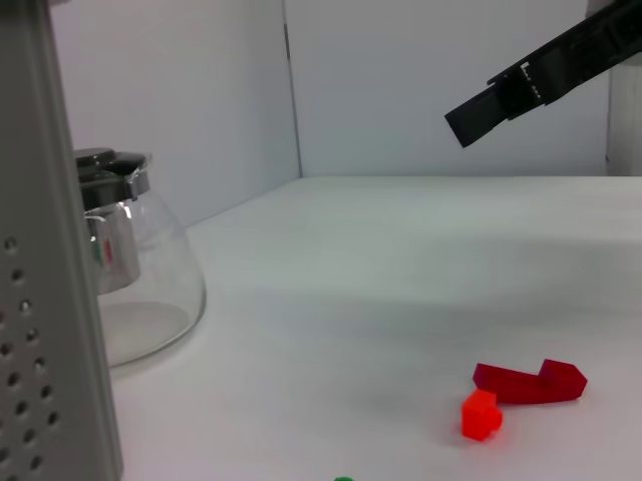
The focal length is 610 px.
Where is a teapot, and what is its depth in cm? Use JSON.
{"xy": [135, 291], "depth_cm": 36.4}
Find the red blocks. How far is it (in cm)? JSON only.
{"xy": [482, 413], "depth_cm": 26.3}
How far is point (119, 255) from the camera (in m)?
0.354
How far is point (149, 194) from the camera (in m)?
0.379
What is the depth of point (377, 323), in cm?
38.9
